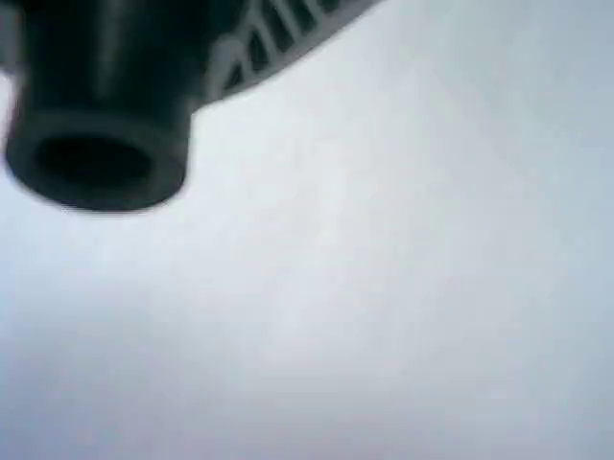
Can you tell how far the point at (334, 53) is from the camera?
Roughly 14.9 cm from the viewpoint.

